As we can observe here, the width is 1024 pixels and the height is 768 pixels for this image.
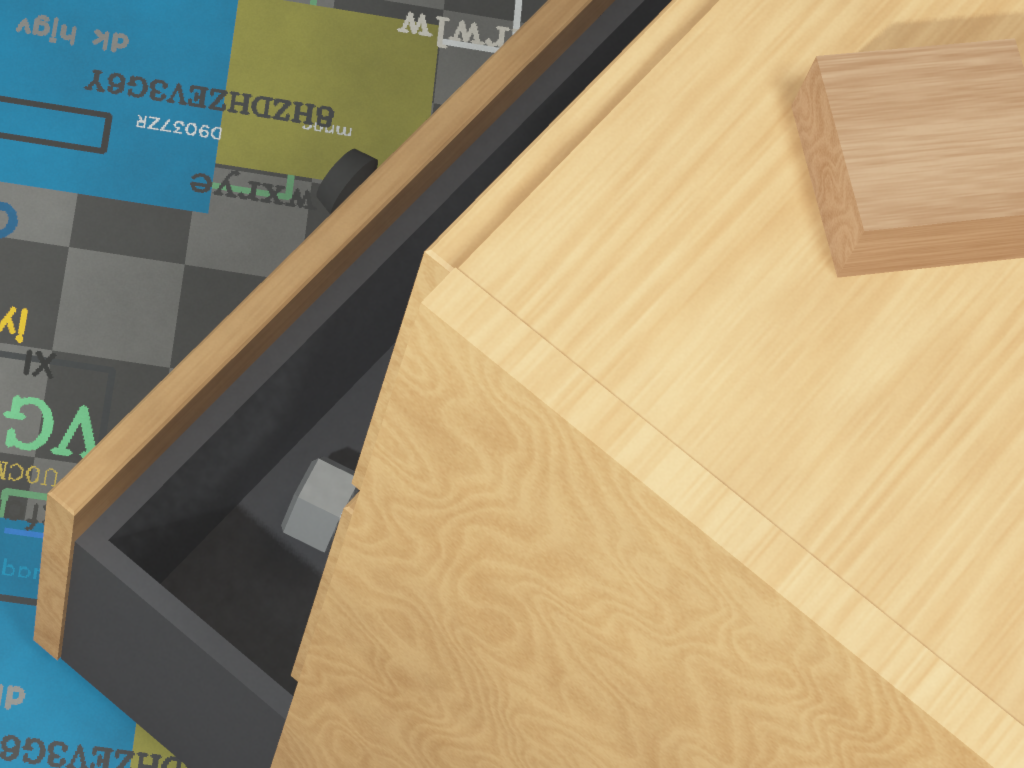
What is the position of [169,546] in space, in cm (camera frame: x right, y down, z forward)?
(-12.7, 6.0, 114.5)

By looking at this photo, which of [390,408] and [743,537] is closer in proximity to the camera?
[743,537]

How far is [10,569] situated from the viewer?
1185 mm

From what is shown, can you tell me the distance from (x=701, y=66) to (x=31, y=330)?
20.94 inches

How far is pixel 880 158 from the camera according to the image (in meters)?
0.725

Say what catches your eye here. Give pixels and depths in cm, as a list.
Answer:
- block (916, 155): 72.7 cm

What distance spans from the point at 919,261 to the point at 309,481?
47.1 centimetres

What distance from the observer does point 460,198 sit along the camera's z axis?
45.56 inches

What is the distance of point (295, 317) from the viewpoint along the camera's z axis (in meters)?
1.104

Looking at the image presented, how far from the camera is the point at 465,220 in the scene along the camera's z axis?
74.3cm

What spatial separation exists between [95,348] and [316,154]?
129mm

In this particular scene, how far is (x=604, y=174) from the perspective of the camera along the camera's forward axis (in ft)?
2.422

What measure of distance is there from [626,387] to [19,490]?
532 mm

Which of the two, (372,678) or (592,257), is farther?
(372,678)

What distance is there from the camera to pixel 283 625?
117.7 centimetres

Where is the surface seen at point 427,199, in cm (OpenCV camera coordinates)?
(-3.1, -6.8, 113.7)

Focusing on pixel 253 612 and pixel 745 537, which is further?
pixel 253 612

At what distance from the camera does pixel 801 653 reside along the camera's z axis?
2.337 ft
